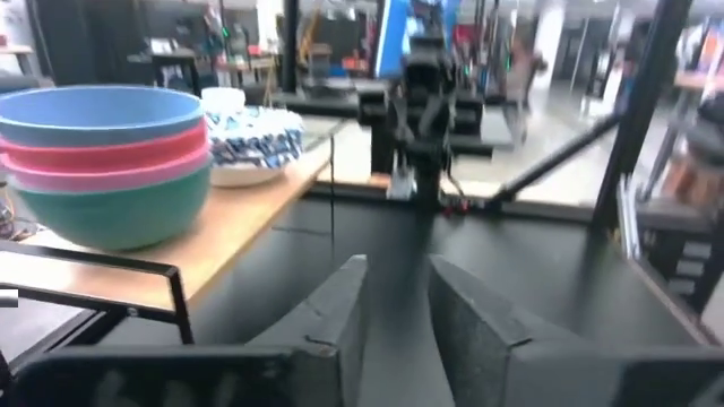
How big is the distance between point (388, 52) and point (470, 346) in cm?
107.3

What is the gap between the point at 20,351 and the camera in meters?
0.398

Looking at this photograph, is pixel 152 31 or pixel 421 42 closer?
pixel 421 42

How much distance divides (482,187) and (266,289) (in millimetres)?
559

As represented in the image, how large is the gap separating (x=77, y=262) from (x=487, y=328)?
342mm

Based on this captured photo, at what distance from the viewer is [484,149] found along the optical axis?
1.111m

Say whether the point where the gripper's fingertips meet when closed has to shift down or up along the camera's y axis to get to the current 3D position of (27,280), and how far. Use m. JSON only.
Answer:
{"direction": "down", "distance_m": 0.039}

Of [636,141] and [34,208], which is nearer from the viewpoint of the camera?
[34,208]

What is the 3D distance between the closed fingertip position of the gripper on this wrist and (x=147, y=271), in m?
0.237

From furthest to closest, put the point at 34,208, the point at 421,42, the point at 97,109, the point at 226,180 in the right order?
the point at 421,42
the point at 226,180
the point at 97,109
the point at 34,208

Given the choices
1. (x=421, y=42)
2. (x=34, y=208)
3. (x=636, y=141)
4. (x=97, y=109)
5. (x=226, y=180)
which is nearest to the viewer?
(x=34, y=208)

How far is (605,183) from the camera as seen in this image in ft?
2.381

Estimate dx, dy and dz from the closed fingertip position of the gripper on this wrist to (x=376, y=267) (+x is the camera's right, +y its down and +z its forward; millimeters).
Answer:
(7, 77, 478)

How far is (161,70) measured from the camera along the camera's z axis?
4198 millimetres

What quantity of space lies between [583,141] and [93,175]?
0.762 m

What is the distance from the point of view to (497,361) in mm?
63

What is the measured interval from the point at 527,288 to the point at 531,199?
332 millimetres

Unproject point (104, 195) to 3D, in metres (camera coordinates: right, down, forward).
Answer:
(-0.191, -0.009, 0.266)

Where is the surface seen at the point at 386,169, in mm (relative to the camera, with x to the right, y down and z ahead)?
(69, -125, 1206)

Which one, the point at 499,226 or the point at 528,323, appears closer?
the point at 528,323

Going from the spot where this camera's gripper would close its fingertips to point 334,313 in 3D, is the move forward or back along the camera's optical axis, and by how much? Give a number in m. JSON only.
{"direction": "back", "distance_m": 0.041}

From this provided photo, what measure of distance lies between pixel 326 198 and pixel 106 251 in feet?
1.730

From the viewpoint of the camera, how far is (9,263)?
0.302 metres

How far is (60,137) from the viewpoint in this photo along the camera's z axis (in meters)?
0.244

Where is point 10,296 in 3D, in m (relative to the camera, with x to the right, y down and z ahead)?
(-0.275, 0.070, 0.281)

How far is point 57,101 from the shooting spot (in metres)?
0.319

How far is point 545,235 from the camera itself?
70.0cm
